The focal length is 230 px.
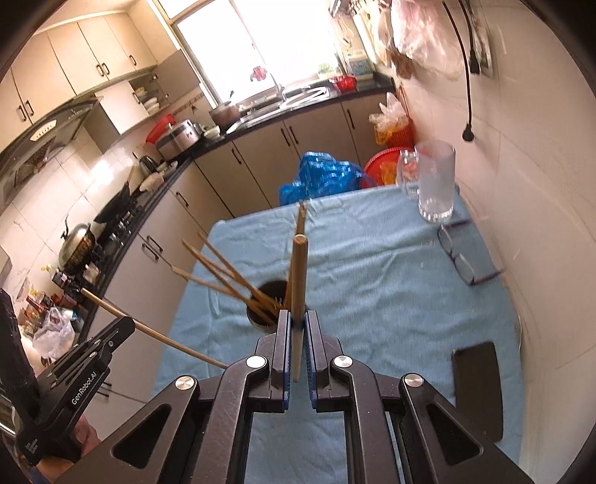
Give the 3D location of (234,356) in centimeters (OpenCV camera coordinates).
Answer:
(-11.0, 18.4, 38.9)

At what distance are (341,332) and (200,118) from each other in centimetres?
207.9

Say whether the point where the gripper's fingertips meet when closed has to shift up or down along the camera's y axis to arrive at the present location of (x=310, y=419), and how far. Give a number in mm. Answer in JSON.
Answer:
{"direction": "down", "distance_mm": 202}

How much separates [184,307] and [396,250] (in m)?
0.50

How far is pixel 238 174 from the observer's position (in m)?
1.55

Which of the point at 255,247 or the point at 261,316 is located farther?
the point at 255,247

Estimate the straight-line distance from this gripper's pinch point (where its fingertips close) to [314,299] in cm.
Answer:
28.6

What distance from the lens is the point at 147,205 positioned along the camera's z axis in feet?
3.61

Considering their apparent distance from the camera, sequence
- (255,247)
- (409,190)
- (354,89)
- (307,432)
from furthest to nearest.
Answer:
(354,89) → (255,247) → (409,190) → (307,432)

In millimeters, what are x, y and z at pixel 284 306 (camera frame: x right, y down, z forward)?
(-15, 72, 334)

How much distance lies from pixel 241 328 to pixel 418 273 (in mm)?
346

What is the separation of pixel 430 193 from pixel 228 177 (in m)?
1.49

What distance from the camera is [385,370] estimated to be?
0.28 m

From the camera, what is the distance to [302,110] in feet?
3.75

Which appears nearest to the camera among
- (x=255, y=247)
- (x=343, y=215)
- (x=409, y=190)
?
(x=409, y=190)

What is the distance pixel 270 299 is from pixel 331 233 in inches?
9.11

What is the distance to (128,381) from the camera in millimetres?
752

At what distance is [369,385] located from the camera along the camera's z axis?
63 millimetres

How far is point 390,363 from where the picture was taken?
288 mm

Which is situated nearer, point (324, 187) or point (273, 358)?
point (273, 358)

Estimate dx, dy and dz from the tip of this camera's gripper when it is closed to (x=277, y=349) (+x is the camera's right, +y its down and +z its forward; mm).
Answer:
(-8, 0, -43)

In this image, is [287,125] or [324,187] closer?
[324,187]

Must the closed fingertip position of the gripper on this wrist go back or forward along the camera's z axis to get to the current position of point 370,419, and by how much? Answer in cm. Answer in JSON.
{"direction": "back", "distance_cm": 8.0}

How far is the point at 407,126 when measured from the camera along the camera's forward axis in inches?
36.12

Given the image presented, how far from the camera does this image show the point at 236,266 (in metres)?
0.55

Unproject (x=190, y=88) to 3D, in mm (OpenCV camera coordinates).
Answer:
(-882, -1448, 1410)

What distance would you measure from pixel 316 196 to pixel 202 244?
1.04m
